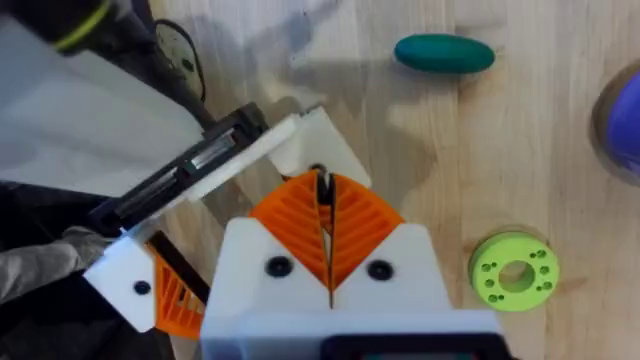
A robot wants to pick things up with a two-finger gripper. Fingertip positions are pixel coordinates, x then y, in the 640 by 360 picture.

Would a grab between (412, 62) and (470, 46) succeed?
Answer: No

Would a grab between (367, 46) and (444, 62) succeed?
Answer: No

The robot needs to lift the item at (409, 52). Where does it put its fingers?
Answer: [[438, 84], [444, 23]]

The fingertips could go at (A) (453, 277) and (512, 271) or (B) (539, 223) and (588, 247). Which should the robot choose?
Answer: A

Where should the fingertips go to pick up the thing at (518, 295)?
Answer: [[468, 296], [506, 269]]

